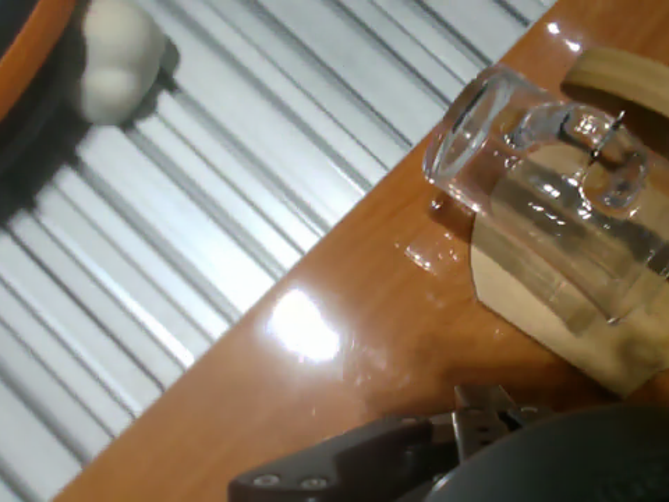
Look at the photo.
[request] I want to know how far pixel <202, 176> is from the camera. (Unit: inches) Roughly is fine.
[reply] About 19 inches
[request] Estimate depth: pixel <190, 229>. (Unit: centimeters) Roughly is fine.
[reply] About 46 centimeters
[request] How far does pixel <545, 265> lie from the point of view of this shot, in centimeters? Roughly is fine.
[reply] About 43 centimeters
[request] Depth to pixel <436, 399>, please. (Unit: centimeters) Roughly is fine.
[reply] About 43 centimeters
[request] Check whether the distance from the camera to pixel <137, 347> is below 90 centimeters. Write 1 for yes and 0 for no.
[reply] 1
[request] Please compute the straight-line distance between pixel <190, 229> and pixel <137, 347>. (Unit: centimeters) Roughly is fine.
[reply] About 9 centimeters
